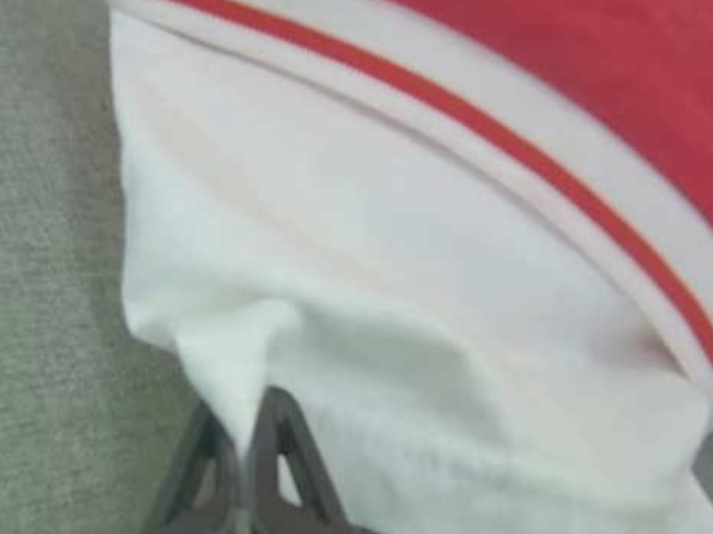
Measured from the camera, the closer of the point at [110, 499] and the point at [617, 75] is the point at [110, 499].
The point at [617, 75] and the point at [290, 164] are 6 cm apart.
The segment joining the point at [32, 80] and the point at [356, 460] has a length of 10 cm.
From where the picture was taken, the point at [290, 164] is about 13 cm away.
